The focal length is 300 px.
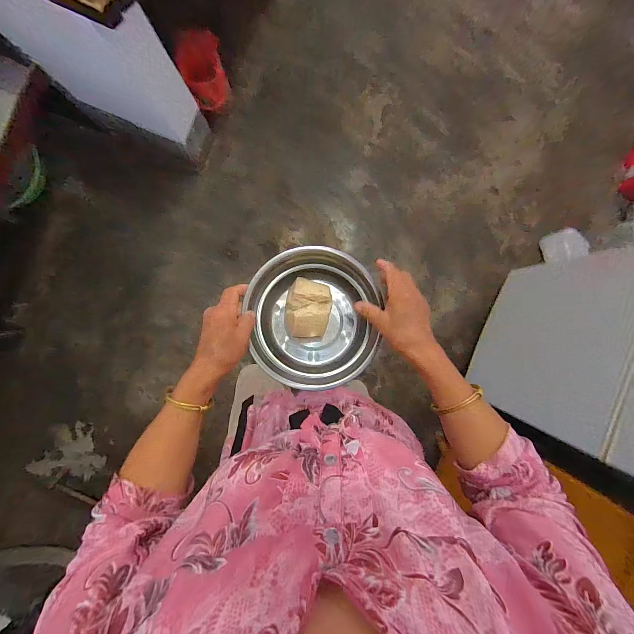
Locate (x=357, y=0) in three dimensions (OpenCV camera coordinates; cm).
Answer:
(15.9, -123.3, 116.4)

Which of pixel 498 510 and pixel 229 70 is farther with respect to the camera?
pixel 229 70

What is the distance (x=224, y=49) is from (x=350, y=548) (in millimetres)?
1594

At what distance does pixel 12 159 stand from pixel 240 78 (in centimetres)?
86.7

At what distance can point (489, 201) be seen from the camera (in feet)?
4.185

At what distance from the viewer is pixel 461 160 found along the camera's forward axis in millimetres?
1232

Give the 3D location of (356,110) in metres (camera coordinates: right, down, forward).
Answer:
(0.165, -0.855, 1.237)

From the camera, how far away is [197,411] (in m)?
0.359

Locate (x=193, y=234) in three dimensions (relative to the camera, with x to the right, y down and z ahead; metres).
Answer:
(-0.529, -0.354, 1.277)

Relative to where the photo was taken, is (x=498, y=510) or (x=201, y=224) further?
(x=201, y=224)

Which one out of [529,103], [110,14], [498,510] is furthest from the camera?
[529,103]

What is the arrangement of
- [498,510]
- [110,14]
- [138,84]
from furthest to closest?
[138,84]
[110,14]
[498,510]

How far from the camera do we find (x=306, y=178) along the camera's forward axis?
49.41 inches

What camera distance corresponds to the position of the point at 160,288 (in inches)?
51.70

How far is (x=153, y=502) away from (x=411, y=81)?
162.2cm

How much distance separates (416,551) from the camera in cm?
19.8

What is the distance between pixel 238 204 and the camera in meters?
1.251

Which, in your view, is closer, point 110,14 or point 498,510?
point 498,510

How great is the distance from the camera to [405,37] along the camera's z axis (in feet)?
3.958

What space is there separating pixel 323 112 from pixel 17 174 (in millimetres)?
1148

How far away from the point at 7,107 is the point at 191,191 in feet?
1.808

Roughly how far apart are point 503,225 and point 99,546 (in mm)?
1536

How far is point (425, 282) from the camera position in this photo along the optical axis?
1.294 m
